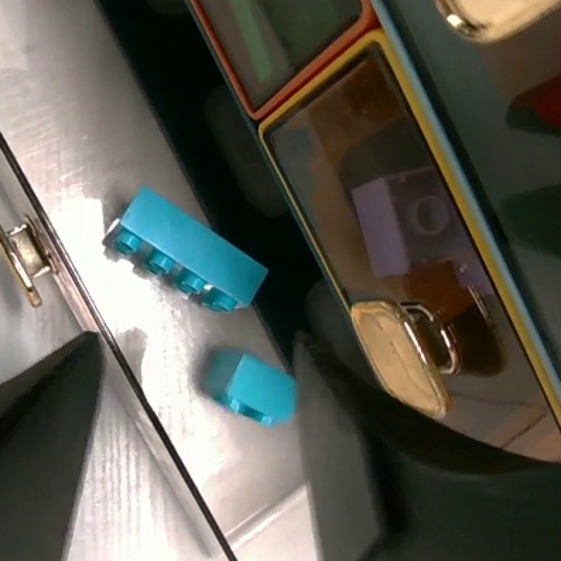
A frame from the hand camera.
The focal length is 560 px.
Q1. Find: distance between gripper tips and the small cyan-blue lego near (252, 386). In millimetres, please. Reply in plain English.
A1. Distance from the claw tips to the small cyan-blue lego near (252, 386) is estimated at 106 mm.

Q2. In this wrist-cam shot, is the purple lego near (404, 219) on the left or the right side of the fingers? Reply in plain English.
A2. The lateral correction needed for the purple lego near (404, 219) is to the right.

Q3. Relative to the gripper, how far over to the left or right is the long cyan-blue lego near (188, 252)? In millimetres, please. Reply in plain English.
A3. The lateral move that lines the hand up with the long cyan-blue lego near (188, 252) is 7 mm left.

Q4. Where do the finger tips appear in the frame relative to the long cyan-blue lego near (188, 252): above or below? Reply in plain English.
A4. In the frame, the finger tips are below the long cyan-blue lego near (188, 252).

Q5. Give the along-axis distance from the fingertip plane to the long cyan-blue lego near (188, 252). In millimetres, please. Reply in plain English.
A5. Depth-wise, along the approach, the long cyan-blue lego near (188, 252) lies in front of the fingers by 68 mm.

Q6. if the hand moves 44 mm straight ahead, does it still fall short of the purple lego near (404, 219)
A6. no

